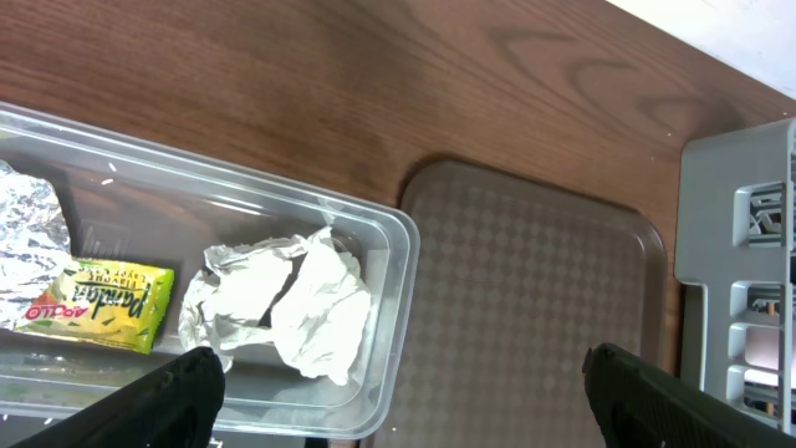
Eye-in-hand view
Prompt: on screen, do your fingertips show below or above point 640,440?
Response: Above.

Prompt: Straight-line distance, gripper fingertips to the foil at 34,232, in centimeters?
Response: 27.6 centimeters.

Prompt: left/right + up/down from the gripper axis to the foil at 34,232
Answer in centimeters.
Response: Left by 22.8 centimeters / down by 4.1 centimeters.

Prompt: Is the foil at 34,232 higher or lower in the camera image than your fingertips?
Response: Higher.

